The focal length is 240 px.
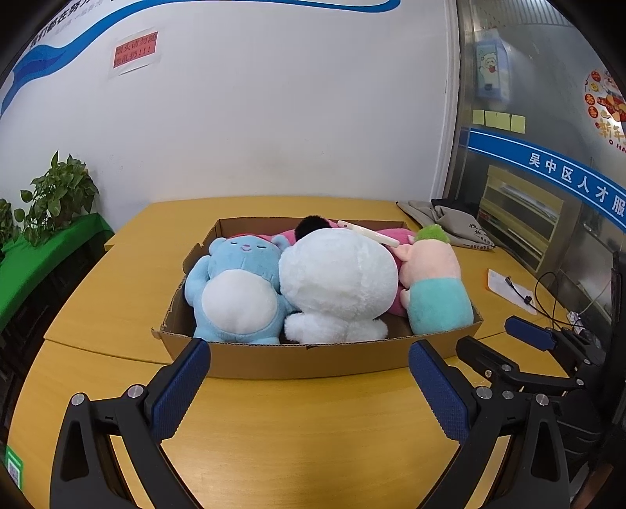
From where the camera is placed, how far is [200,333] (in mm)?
277

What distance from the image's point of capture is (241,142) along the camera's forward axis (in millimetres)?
821

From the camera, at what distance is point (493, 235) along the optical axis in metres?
0.807

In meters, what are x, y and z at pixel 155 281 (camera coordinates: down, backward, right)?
(0.027, -0.446, -0.337)

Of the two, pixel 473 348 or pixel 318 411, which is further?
pixel 318 411

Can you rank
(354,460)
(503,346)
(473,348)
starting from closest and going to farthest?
(473,348) → (354,460) → (503,346)

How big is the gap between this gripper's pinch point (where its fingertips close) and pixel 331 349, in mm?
139

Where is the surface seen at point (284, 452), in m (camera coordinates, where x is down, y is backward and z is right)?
(0.208, -0.215, -0.028)

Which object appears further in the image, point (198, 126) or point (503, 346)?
point (198, 126)

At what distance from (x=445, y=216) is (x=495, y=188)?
1.276 ft

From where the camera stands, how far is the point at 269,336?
29.4 centimetres

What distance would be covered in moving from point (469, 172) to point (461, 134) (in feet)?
0.636

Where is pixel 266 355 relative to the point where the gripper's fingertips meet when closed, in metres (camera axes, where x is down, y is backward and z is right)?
(0.061, -0.121, -0.047)

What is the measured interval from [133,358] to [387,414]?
1.262 ft

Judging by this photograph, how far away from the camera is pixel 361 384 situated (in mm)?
298

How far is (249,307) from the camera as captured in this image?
284mm

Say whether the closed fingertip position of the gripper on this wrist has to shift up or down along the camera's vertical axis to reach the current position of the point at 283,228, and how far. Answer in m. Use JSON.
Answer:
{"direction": "up", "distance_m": 0.125}

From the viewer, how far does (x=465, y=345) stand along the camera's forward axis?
0.443 ft

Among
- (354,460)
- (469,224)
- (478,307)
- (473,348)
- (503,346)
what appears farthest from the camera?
(469,224)

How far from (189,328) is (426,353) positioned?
31.8 cm

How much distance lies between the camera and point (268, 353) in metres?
0.249

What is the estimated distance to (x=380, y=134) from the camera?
86.2 cm

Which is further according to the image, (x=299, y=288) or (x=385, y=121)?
(x=385, y=121)

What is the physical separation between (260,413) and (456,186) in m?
1.231

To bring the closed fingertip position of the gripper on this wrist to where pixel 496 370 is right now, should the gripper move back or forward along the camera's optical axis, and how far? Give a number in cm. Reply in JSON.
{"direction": "back", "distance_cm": 2.9}

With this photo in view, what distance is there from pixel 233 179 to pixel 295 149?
280 mm

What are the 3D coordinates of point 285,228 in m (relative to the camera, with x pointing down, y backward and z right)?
(-0.092, -0.529, -0.053)
